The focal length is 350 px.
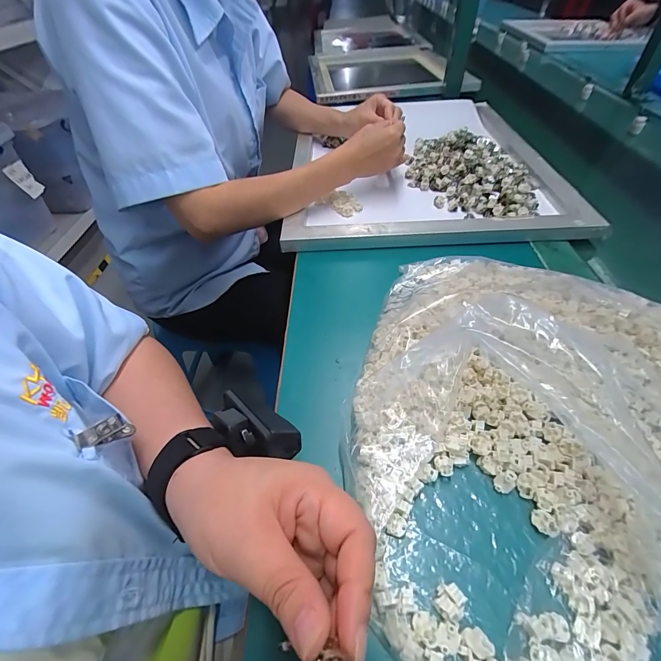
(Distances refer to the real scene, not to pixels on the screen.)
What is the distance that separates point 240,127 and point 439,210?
34.5 cm

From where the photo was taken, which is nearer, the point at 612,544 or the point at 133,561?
the point at 133,561

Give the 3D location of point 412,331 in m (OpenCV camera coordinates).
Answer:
(0.077, 0.001, 0.322)

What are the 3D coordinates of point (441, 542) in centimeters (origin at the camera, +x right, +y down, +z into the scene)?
(7.4, 14.1, 23.1)

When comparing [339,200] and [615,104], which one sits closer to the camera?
[339,200]

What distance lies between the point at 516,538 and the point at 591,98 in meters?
1.18

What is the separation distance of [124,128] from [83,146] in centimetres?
20.4

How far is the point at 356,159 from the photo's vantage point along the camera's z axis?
1.650 ft

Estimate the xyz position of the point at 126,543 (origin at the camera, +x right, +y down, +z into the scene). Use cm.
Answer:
(-11.3, 11.8, 19.1)

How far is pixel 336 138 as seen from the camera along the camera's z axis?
69.2 cm

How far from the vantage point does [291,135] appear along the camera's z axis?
28.55 inches

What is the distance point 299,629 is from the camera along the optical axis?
0.13 metres

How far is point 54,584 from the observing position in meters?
0.15

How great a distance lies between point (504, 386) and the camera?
11.34 inches

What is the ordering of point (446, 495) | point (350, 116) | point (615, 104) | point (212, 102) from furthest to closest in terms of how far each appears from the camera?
point (615, 104)
point (350, 116)
point (212, 102)
point (446, 495)

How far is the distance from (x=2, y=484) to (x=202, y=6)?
0.57m

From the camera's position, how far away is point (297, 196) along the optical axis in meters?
0.47

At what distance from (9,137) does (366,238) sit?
1891 millimetres

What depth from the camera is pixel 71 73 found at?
0.39 m

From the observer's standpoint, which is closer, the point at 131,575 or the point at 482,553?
the point at 131,575

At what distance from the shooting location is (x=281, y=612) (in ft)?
0.46

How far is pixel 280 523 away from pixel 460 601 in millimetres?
126

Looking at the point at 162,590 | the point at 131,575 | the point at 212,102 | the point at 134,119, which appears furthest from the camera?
the point at 212,102
